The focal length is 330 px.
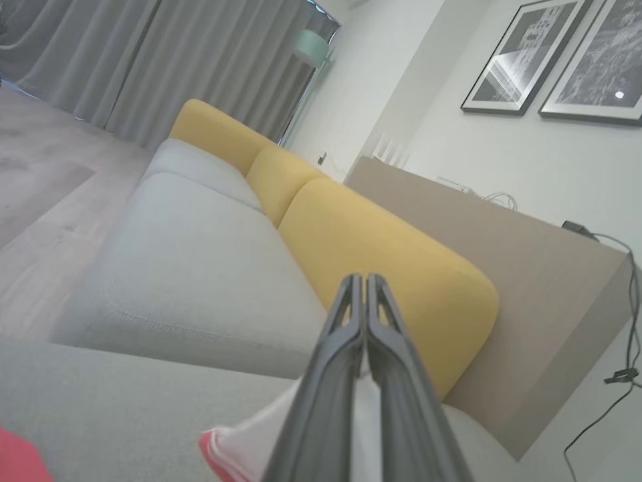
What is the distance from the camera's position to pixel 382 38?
2251 millimetres

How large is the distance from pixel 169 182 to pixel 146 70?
7.172 feet

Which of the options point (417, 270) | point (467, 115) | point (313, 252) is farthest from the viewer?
point (467, 115)

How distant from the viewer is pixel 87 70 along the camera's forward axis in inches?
106.91

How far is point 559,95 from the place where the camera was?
1.220 metres

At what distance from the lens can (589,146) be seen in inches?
41.87

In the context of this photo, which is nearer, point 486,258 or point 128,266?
point 128,266

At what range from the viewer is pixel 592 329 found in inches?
27.23

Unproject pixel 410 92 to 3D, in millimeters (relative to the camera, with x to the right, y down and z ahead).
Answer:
(538, -895, 1883)

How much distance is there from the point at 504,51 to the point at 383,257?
1.481 metres

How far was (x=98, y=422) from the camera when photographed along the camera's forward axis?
0.342m

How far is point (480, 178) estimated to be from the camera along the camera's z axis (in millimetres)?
1425

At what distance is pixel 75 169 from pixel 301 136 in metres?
1.598

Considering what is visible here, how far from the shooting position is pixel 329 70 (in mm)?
2932

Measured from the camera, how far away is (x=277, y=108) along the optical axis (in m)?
3.271

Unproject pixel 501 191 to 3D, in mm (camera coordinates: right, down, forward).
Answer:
(768, -213, 1306)

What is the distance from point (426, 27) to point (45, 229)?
2087mm

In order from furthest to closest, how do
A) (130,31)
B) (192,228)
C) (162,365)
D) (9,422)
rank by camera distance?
(130,31) → (192,228) → (162,365) → (9,422)

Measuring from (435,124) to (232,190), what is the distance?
120.0cm

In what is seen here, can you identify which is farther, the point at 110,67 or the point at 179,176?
the point at 110,67

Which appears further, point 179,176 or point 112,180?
point 112,180

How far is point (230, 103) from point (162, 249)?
2.752 metres

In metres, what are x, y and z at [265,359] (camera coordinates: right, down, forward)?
(-0.107, 0.232, 0.661)
